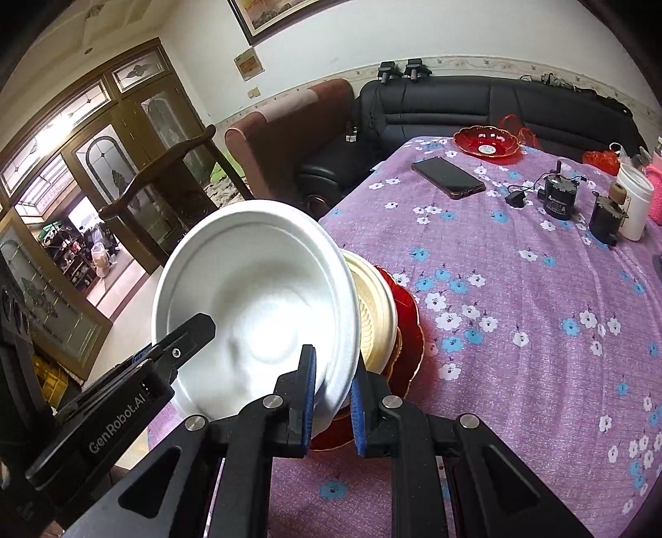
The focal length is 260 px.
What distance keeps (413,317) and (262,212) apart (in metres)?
0.155

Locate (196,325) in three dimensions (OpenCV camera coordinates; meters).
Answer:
(-0.078, 0.024, 0.136)

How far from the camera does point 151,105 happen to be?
5.993 feet

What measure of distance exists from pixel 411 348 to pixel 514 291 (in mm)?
154

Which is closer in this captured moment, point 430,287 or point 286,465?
point 286,465

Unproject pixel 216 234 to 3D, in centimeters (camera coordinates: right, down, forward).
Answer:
(-6.5, -3.0, 13.7)

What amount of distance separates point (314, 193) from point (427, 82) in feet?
3.160

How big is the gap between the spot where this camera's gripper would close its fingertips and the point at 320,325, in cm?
2.0

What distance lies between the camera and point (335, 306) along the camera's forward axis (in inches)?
4.00

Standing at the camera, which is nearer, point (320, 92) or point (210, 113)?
point (320, 92)

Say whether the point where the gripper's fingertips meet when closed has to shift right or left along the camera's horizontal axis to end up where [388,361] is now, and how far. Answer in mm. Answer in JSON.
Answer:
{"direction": "right", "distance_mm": 41}

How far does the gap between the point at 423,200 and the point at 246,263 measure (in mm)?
342

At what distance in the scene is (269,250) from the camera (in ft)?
0.464

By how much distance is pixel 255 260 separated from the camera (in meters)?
0.148

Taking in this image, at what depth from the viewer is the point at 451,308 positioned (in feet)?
0.819

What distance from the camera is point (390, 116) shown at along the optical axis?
1.226m

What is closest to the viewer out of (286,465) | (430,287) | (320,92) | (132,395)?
(132,395)

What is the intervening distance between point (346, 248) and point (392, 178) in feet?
0.676

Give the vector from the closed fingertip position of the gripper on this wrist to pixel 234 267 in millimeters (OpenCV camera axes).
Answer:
(-58, -48, 22)

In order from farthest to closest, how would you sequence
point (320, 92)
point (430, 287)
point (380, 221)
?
point (320, 92) > point (380, 221) > point (430, 287)

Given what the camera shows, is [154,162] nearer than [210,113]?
Yes

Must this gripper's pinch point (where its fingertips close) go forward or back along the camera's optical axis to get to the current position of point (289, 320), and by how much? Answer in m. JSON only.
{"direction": "forward", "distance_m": 0.024}

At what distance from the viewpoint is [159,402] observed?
72 millimetres

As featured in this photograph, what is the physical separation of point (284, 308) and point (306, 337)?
0.024 m

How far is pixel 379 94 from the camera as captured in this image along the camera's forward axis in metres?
1.180

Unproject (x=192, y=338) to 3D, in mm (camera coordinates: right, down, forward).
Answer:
(-77, 30, 129)

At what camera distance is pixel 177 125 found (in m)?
2.204
